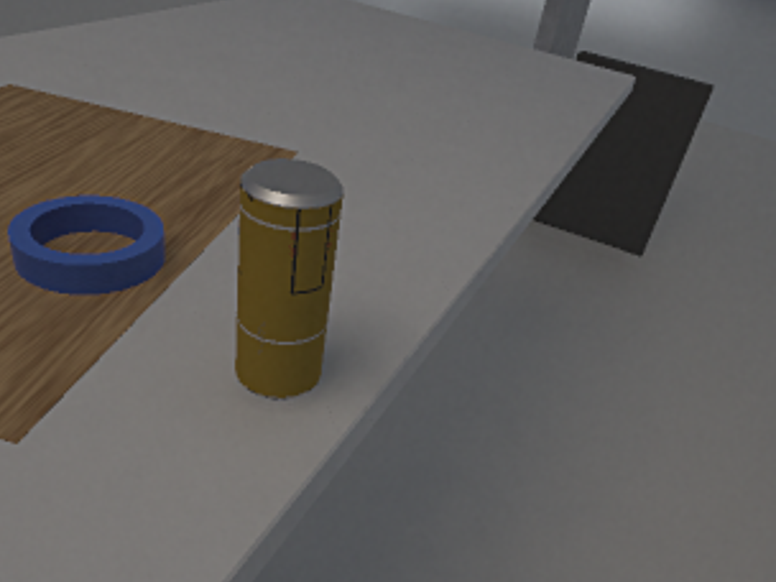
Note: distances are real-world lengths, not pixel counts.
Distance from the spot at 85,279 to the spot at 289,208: 7.9 in
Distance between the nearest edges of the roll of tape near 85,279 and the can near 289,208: 4.3 in
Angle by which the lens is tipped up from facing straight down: 58 deg
